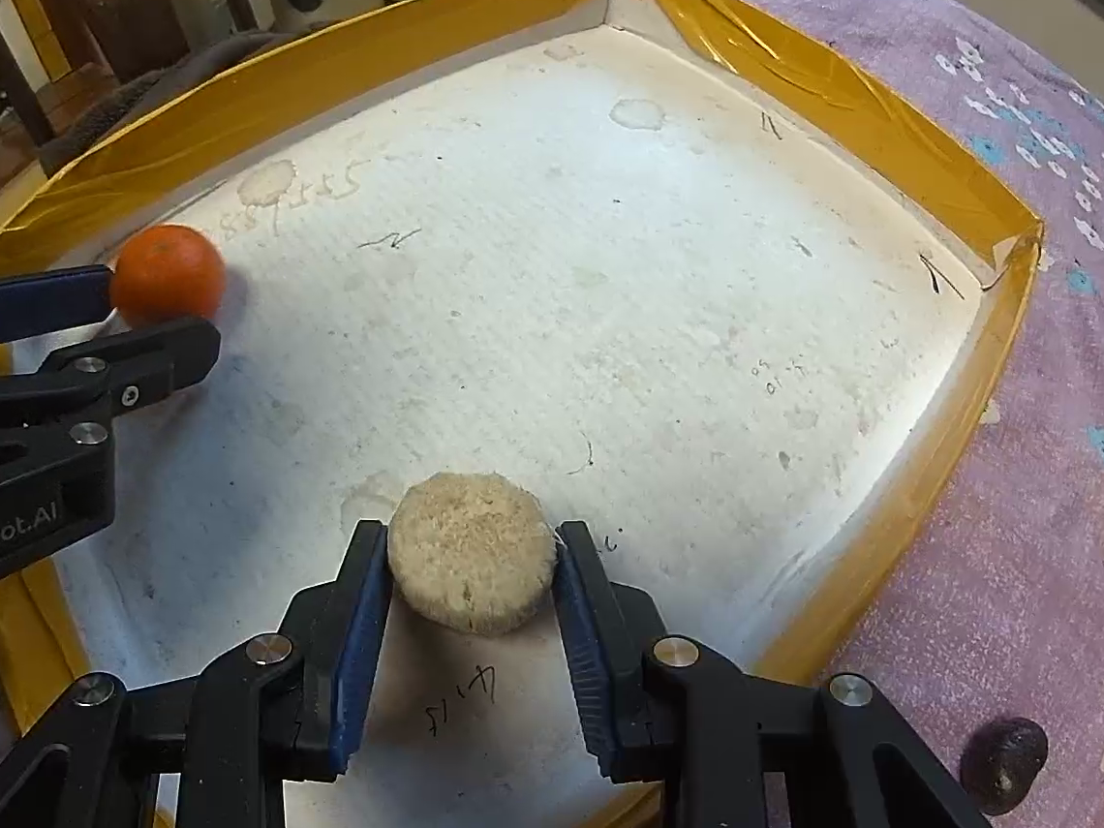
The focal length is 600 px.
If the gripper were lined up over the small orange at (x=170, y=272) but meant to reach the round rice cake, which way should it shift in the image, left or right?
right

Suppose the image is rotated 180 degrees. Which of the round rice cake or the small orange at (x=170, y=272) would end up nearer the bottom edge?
the small orange

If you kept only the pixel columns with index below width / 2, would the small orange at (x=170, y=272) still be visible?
yes

